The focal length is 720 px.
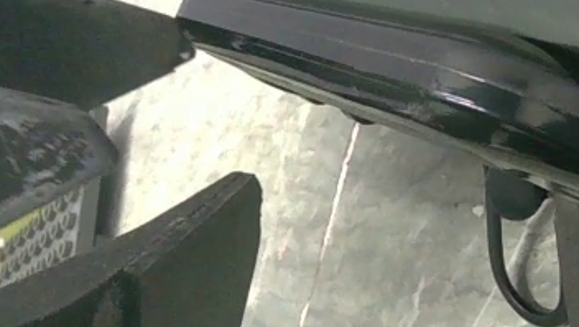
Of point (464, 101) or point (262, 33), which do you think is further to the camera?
point (262, 33)

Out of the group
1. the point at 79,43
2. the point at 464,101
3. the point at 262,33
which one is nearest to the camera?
the point at 464,101

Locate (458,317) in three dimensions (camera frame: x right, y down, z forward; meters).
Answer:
(0.048, 0.044, 0.201)

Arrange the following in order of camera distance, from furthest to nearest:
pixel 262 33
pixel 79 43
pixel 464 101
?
pixel 79 43 → pixel 262 33 → pixel 464 101

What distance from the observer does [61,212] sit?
0.440 m

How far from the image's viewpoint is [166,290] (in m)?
0.105

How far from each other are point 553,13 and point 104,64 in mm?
149

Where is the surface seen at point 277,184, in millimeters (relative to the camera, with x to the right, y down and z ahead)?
(-4, 8, 299)

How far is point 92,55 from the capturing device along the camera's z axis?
20.3cm

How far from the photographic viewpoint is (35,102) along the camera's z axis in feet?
0.482

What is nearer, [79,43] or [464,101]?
[464,101]

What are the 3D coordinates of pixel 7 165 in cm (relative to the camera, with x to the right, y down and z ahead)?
(-5.1, 0.0, 14.7)

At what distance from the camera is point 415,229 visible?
0.737ft

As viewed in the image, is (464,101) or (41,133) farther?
(41,133)

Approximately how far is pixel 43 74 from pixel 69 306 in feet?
0.445

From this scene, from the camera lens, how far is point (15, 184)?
14.8cm

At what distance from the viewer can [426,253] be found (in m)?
0.218

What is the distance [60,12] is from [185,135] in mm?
188

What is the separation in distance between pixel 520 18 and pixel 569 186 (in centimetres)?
2.9

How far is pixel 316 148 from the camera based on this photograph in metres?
0.283

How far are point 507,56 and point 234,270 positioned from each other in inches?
2.83

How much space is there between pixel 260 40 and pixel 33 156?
0.049 metres

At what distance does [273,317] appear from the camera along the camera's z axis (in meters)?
0.277
